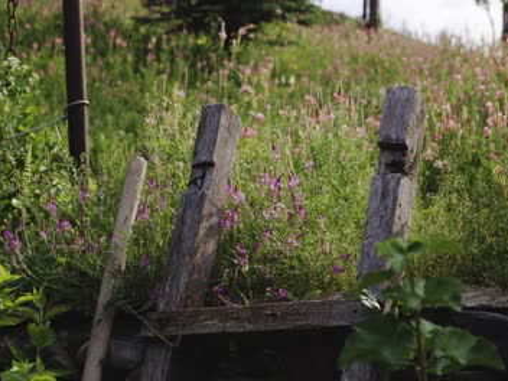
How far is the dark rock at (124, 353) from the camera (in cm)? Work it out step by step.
Edge pixels: (107, 353), (144, 353)
Actual size ≈ 17.4 cm
Size in the image = 144 - 107 = 37 px
Focal length ≈ 690 px
Depth = focal length * actual size / size in the image = 690 * 17.4 / 37 = 324.5 cm
